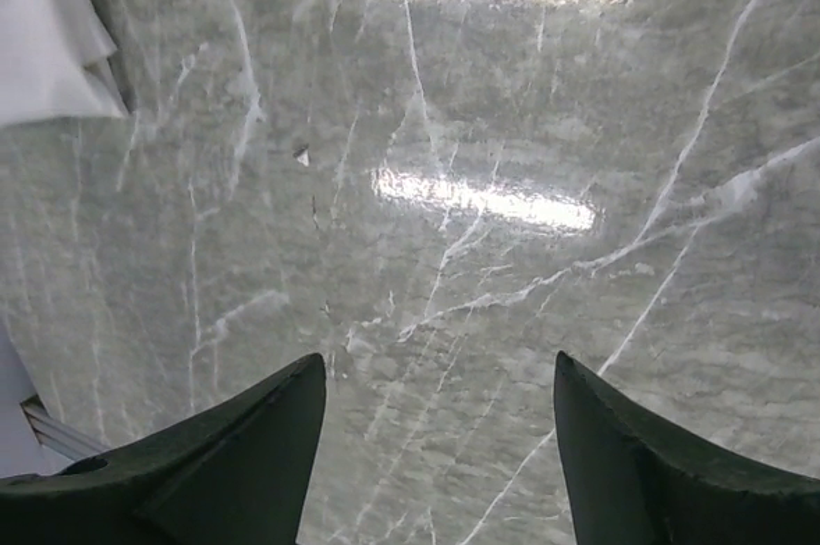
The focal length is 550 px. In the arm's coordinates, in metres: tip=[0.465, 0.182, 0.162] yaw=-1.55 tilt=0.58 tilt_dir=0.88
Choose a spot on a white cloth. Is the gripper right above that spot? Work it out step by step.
White cloth: at (57, 46)
Going straight down, the gripper lands at: (583, 205)
Offset right in the image ≈ -0.317 m
Offset up in the image ≈ 0.063 m
Image right, in the arm's axes = (cos(yaw), sin(yaw)) = (cos(-1.55), sin(-1.55)) = (0.021, -1.000)
Image up, in the arm's axes = (-sin(yaw), cos(yaw)) = (1.000, 0.021)
Move = offset right · image right + offset up · image up = -0.317 · (0.021, -1.000) + 0.063 · (1.000, 0.021) = (0.056, 0.318) m
Target = tip + move = (0.465, 0.182) + (0.056, 0.318) = (0.521, 0.500) m
Length of the move = √(0.056² + 0.318²) = 0.323 m
Lined up (within 0.02 m)? 0.323 ≥ 0.02, so no
